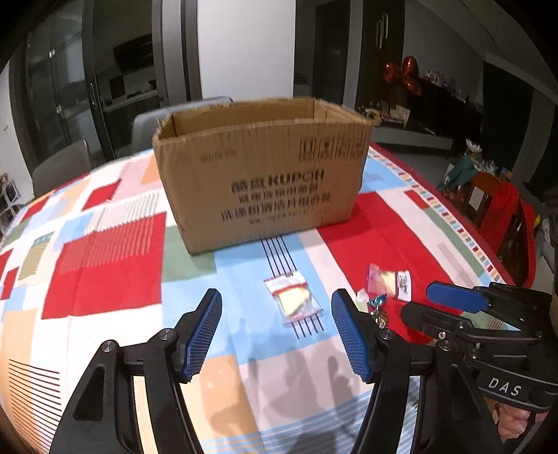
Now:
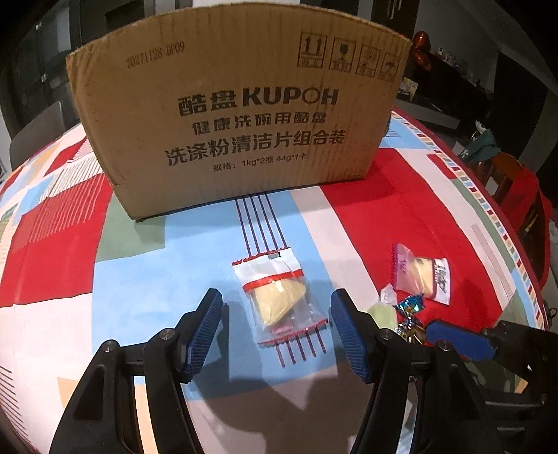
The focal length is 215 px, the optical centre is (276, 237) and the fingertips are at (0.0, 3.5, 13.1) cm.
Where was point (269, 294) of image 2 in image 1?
[288, 297]
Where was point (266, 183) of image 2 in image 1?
[282, 229]
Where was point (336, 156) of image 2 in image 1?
[326, 210]
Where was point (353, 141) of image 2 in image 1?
[336, 199]
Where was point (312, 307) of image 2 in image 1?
[314, 303]
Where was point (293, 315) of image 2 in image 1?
[302, 308]
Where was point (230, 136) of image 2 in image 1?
[260, 203]
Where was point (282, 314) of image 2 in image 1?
[296, 307]
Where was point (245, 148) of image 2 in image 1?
[269, 210]
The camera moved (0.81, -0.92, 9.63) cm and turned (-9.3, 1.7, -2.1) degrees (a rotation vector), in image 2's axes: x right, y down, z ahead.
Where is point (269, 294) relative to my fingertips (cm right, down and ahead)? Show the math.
Match in image 1: (288, 297)
Lens distortion: small
Without the rotation = (288, 297) rotated by (9.3, -1.7, 2.1) degrees = (280, 261)
Shift in y = 261 − 294 = -33 px
Pixels from centre = 261 − 237 = 24 px
Depth = (focal length × move down − pixels from centre × move ahead) / shift = (215 × (-0.92) − 24 × 9.63) / (-33) = (-197.8 − 231.12) / (-33) = -428.92 / (-33) = 13.0 cm
Right of the camera = (x − centre x) × depth / focal length = (269 − 276) × 13.0 / 215 = -0.4 cm
Down from the camera = (y − centre y) × depth / focal length = (294 − 237) × 13.0 / 215 = 3.4 cm
Offset = (right, down, depth) − fingertips = (-0.4, 3.4, 13.0) − (0.0, 3.5, 13.1) = (-0.4, -0.1, -0.1) cm
Between the fingers? yes
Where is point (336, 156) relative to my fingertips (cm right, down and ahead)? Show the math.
Match in image 1: (326, 210)
Lens distortion: too large to triangulate
Depth ≈ 17.0 cm
Right of the camera ≈ 5.2 cm
Down from the camera ≈ -6.9 cm
Offset = (right, down, depth) − fingertips = (5.2, -6.9, 17.0) − (0.0, 3.5, 13.1) = (5.2, -10.4, 3.9) cm
Between the fingers? no
